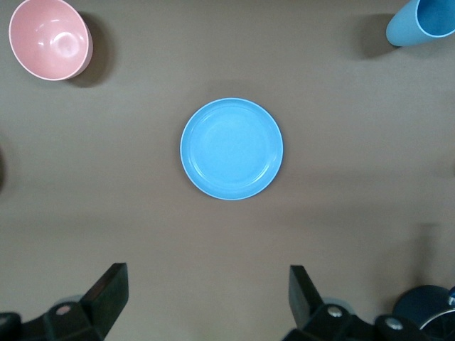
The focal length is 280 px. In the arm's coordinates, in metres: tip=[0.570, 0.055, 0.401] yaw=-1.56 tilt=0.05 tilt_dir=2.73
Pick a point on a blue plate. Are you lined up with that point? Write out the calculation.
Blue plate: pixel (231, 143)
Where the gripper would land: (226, 168)
Error right in the picture ≈ 0.011 m
Error up in the picture ≈ 0.050 m
Picture right, in the arm's axes = (cos(yaw), sin(yaw)) = (cos(-1.56), sin(-1.56)) = (0.011, -1.000)
Picture up, in the arm's axes = (-sin(yaw), cos(yaw)) = (1.000, 0.011)
Move = error right × picture right + error up × picture up = 0.011 × (0.011, -1.000) + 0.050 × (1.000, 0.011) = (0.050, -0.010) m
Goal = tip + move = (0.570, 0.055) + (0.050, -0.010) = (0.620, 0.045) m
Distance to move = √(0.050² + (-0.010)²) = 0.051 m
Lined up (within 0.02 m)? 0.051 ≥ 0.02, so no
